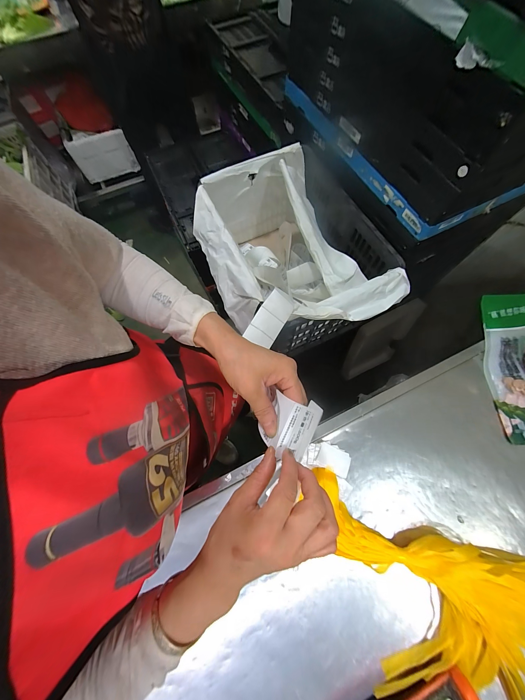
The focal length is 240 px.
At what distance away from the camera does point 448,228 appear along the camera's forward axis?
0.519 metres

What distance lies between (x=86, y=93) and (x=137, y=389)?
171.1cm

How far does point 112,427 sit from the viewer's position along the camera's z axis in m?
0.198

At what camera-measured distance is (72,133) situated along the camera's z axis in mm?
1303

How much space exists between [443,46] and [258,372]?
0.532 meters

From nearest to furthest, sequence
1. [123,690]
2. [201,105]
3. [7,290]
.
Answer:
[7,290] < [123,690] < [201,105]

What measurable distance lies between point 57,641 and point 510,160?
0.748m

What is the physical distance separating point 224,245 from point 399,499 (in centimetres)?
63.4

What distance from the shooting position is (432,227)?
0.488 m

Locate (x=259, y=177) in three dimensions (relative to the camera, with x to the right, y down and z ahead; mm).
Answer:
(-9, -494, 696)

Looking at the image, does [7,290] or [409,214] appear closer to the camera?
[7,290]

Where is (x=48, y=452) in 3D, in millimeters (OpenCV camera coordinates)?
(-140, 67, 159)

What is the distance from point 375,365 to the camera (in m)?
1.334

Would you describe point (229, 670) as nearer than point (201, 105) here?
Yes

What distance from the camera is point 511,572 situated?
385 mm

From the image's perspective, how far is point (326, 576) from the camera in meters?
0.448

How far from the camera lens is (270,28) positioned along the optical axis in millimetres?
844

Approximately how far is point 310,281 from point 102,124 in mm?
1494

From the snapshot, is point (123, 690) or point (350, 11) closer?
point (123, 690)

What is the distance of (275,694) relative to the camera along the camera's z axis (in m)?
0.358

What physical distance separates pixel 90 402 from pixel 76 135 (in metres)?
1.827

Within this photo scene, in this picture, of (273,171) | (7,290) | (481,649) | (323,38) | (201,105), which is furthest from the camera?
(201,105)

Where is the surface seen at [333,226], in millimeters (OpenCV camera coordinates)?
(207, -359, 706)
